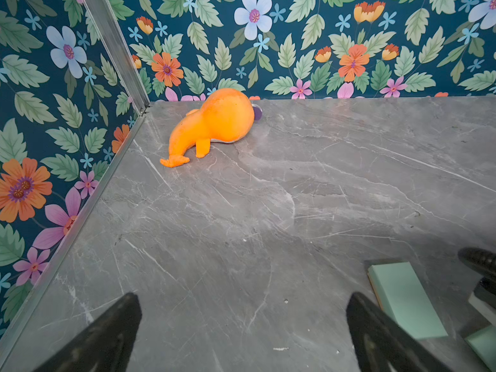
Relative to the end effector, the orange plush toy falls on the left.
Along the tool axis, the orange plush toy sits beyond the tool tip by 15.1 inches.
